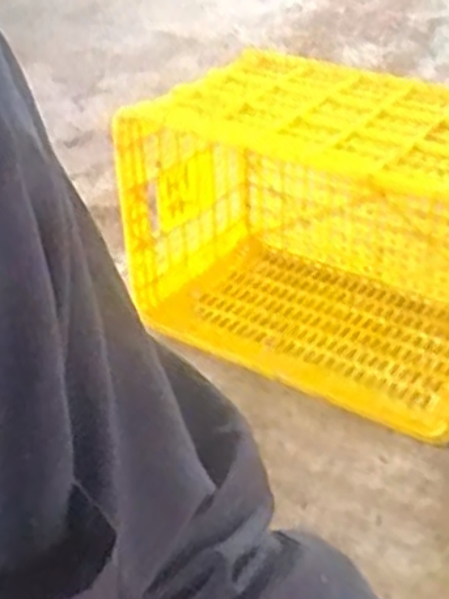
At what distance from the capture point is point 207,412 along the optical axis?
39.9cm

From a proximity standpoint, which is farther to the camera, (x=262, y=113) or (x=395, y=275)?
(x=395, y=275)

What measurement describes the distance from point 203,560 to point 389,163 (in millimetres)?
745

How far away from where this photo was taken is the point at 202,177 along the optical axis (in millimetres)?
1343

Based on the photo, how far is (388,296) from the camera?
1.385 metres

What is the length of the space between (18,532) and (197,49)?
255.4 cm

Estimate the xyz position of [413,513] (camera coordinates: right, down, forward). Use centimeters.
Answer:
(22.5, 25.4, 104.3)

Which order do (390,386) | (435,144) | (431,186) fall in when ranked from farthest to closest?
(390,386) → (435,144) → (431,186)

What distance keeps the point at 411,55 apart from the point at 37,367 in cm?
254.8

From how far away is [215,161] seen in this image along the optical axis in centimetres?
133.2

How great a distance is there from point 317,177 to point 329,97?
0.206 metres

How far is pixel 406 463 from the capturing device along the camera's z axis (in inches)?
44.26

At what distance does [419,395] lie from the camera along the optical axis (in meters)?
1.187

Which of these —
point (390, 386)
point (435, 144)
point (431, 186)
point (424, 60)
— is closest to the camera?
point (431, 186)

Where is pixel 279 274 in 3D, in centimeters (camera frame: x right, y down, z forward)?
(9.1, -4.1, 145.5)

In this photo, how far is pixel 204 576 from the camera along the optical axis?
0.341 metres

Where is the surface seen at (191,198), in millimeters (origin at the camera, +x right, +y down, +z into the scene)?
(-50, -154, 1355)

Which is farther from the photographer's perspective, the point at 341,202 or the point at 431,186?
the point at 341,202

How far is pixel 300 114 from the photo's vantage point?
1.146m

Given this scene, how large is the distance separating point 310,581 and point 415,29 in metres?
2.592

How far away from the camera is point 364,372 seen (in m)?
1.241

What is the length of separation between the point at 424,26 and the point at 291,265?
153.9cm

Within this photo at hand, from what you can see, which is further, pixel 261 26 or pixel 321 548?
pixel 261 26
